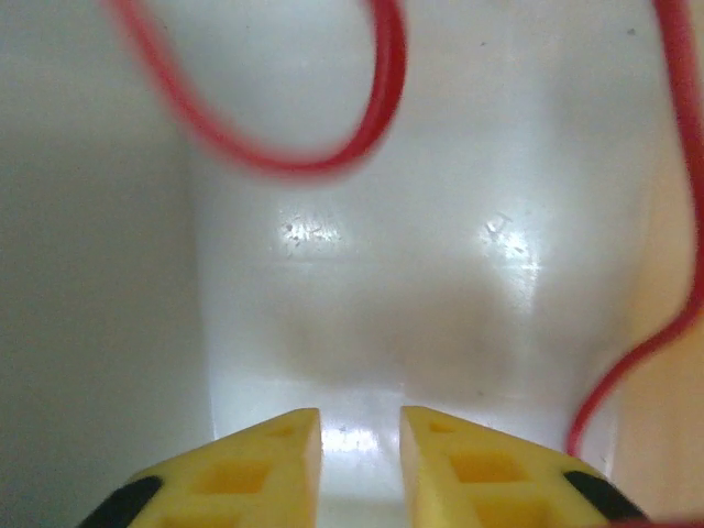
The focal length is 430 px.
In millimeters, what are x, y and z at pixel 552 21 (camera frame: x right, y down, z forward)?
(37, -45, 79)

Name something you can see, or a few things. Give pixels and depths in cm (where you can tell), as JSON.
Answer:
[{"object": "small white box", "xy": [353, 286], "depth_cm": 9.8}, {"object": "single red wire", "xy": [387, 67]}]

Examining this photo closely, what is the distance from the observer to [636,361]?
0.09m

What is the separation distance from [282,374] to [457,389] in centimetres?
4.2

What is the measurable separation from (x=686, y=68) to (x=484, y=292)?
55 mm

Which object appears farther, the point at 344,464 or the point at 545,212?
the point at 344,464

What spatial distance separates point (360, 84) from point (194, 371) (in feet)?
0.25

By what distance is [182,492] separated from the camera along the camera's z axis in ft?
0.20

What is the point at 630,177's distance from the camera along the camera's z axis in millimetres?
83

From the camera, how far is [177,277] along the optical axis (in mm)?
99

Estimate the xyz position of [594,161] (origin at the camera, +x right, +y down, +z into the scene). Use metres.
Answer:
(0.047, -0.020, 0.084)

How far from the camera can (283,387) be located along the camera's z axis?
0.11 m

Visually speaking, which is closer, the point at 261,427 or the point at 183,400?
the point at 261,427

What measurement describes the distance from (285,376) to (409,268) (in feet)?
0.14

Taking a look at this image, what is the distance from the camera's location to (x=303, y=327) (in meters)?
0.10

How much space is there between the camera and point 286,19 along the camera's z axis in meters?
0.09

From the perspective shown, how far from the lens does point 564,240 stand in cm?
8.8

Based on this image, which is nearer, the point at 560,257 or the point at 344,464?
the point at 560,257
